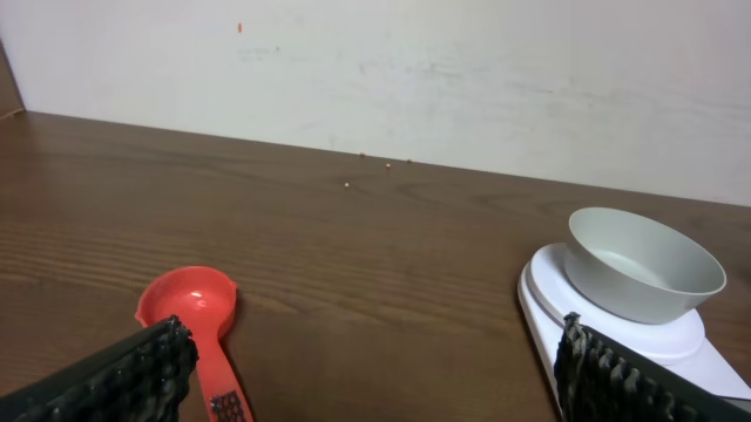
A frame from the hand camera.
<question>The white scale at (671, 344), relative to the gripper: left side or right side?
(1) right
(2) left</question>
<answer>1</answer>
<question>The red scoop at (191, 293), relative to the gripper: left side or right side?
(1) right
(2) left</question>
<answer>2</answer>
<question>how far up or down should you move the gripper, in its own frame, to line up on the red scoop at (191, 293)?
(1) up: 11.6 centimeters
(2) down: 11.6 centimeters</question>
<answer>2</answer>
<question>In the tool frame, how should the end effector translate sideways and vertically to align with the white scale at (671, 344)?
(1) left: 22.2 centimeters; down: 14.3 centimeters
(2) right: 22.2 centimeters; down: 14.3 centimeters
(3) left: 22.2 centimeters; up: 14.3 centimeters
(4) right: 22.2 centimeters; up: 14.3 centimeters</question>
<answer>2</answer>
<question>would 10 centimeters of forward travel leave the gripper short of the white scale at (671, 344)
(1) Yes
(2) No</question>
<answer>1</answer>
